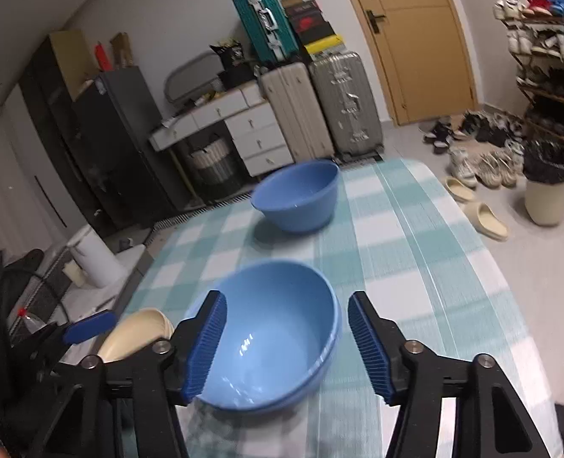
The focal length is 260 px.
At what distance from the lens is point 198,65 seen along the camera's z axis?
1739 millimetres

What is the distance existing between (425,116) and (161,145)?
2217 mm

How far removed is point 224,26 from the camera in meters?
1.593

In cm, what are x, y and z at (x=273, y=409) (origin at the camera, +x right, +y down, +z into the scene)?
(-0.7, 14.1, 16.8)

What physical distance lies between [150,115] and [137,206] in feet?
2.755

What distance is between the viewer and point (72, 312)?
772mm

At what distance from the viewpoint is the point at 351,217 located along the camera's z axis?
0.461 m

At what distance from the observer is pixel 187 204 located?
7.282 ft

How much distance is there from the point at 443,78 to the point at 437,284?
225.5 cm

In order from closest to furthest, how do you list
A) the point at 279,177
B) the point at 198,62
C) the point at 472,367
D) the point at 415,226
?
the point at 472,367
the point at 415,226
the point at 279,177
the point at 198,62

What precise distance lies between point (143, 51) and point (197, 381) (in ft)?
8.689

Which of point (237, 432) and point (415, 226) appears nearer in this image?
point (237, 432)

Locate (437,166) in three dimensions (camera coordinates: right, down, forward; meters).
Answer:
(0.893, -0.361, 1.272)

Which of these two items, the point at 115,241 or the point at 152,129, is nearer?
the point at 152,129

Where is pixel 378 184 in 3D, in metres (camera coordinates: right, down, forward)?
(0.202, -0.095, 0.516)

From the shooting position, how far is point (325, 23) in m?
1.306

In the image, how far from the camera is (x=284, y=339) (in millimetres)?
284

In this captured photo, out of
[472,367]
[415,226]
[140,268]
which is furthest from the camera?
[140,268]

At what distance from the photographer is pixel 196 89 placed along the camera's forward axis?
6.096 ft

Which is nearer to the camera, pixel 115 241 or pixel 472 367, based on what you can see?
pixel 472 367

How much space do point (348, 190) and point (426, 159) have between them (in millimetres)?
1172

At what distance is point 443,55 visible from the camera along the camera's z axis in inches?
59.32

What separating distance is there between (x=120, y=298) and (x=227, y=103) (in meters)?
1.381
